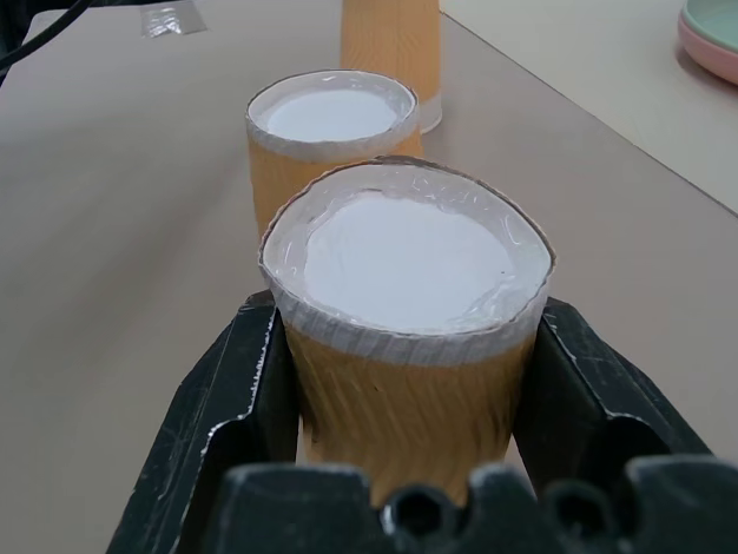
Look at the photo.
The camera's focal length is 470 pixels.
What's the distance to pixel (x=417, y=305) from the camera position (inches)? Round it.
3 in
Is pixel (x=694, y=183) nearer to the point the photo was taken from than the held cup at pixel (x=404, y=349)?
no
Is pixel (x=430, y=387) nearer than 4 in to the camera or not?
yes
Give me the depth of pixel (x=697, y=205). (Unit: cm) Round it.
24 cm
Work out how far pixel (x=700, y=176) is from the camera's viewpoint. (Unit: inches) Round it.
10 in
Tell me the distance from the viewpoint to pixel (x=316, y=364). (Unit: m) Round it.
0.07 m
